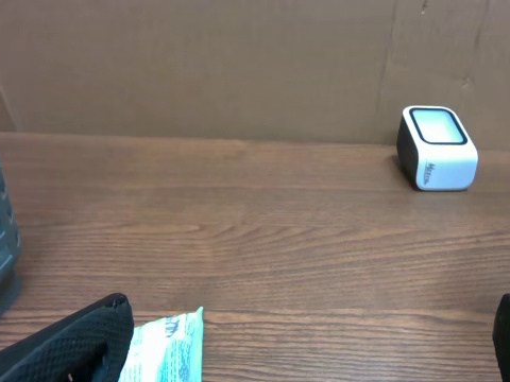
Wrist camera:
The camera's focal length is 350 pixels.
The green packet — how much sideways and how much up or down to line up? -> Jog 9.5 cm left and 12.4 cm down.
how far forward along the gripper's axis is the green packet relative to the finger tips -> Around 8.9 cm to go.
